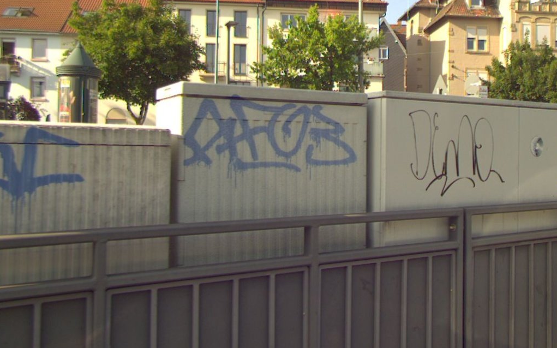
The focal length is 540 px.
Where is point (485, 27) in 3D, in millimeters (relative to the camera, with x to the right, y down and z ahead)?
(17744, -12029, 44087)

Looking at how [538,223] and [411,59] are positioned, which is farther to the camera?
[411,59]

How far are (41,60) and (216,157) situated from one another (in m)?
45.6

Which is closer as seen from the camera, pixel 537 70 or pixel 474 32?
pixel 537 70

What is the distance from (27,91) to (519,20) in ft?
130

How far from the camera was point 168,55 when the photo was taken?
3491 centimetres

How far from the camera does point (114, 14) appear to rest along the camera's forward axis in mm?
30247

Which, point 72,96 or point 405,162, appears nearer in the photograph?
point 405,162

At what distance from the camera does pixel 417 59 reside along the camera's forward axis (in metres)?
49.0

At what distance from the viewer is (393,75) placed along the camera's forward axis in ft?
227

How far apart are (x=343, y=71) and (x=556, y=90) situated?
13.8 m

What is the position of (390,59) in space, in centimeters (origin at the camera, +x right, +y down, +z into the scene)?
(1476, -1447, 6910)

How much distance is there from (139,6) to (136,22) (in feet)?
8.14

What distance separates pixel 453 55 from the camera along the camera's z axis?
4407 centimetres

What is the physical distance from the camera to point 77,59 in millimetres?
21636

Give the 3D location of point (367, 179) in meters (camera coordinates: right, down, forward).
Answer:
(0.36, 0.02, 2.11)

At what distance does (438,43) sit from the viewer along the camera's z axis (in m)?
45.5

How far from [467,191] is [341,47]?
31.0 m

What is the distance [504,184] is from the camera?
2410mm

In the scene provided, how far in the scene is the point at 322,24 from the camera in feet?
102

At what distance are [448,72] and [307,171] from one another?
149 feet

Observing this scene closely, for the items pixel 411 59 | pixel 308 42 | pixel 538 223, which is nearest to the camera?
pixel 538 223

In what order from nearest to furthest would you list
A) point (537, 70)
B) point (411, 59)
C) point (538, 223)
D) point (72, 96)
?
1. point (538, 223)
2. point (72, 96)
3. point (537, 70)
4. point (411, 59)
